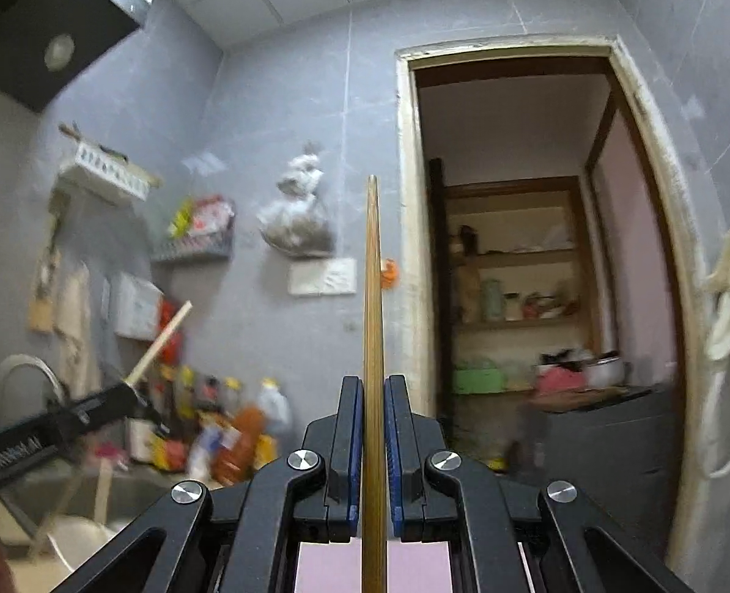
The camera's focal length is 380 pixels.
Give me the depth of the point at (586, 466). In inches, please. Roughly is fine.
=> 37in.
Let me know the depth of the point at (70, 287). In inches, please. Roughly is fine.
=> 29in.
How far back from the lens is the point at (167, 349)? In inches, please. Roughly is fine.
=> 39in.
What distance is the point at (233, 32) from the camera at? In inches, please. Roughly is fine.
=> 48in.
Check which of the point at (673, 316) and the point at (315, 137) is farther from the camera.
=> The point at (315, 137).
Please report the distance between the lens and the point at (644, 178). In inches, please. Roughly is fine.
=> 33in.
